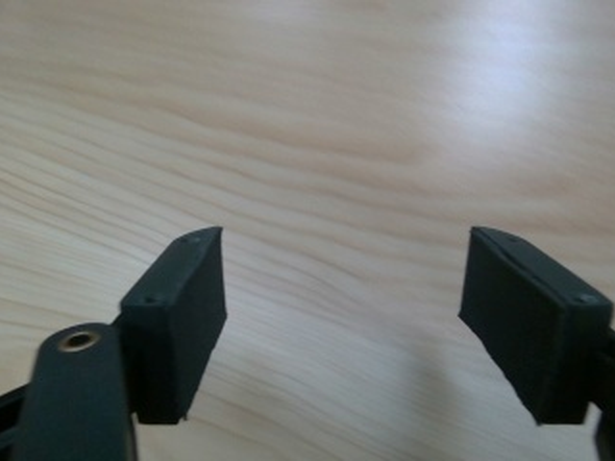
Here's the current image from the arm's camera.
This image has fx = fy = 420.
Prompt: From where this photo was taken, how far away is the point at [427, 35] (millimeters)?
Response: about 209 mm

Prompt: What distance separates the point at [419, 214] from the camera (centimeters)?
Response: about 14.9 cm

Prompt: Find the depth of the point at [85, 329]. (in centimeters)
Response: about 6.7 cm

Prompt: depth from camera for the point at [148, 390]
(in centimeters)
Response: about 7.0 cm

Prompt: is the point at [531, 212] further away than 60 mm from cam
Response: yes

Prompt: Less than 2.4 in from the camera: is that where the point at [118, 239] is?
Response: no

